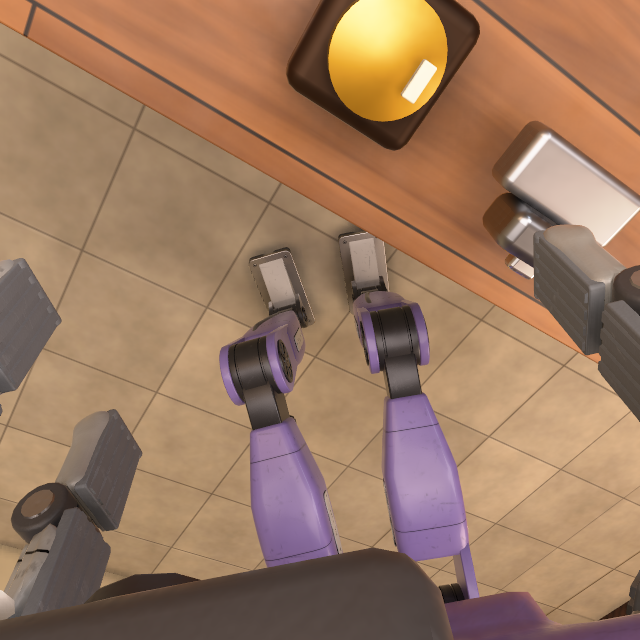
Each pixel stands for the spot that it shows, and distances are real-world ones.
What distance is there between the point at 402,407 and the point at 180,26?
573 mm

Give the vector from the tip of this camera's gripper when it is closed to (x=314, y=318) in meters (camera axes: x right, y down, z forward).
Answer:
(-0.009, -0.002, 1.139)

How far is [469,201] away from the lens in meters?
0.376

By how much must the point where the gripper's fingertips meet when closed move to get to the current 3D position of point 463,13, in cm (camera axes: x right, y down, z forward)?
(7.7, -15.4, 12.1)

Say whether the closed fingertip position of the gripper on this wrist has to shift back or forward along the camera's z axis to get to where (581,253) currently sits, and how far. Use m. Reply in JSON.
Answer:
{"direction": "back", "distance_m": 0.026}

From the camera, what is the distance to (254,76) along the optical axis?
0.324 metres

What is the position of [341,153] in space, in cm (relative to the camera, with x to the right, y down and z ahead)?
(1.4, -10.8, 35.2)

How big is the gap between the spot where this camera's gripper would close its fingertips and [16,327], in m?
0.073

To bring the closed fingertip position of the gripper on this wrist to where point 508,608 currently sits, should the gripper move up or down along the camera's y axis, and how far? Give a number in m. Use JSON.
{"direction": "down", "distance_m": 0.027}

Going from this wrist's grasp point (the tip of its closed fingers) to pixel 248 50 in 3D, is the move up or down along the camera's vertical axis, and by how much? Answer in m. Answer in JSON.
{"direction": "up", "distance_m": 0.155}

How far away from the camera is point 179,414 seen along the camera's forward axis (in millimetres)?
1466

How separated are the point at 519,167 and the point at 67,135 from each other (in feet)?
3.285

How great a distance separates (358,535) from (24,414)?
3.579 feet

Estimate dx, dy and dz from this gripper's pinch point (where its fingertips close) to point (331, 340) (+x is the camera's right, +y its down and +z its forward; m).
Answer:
(0.033, 0.053, 1.207)

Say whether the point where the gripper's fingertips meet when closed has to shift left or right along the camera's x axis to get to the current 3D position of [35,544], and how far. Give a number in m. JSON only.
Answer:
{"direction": "left", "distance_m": 0.065}

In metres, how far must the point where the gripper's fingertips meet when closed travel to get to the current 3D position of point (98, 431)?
0.070

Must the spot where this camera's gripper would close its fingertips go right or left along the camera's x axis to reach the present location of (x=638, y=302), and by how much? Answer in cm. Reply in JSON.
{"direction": "right", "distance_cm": 6.9}

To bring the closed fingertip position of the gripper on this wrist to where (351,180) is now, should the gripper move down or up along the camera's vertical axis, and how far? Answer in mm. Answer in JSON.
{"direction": "up", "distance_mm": 92}

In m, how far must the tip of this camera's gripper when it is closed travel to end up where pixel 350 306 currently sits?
1.130

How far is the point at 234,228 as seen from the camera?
1.179 meters
